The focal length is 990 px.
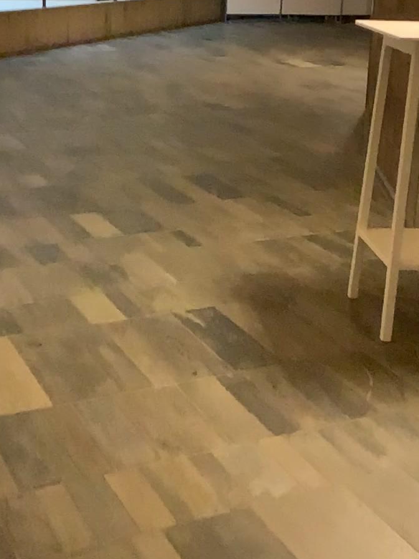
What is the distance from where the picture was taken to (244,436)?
3.12 m

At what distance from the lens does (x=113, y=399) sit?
10.9 ft

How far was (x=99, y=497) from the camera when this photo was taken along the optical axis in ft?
9.08

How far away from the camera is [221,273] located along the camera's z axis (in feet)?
14.8

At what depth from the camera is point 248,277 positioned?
4.45 m
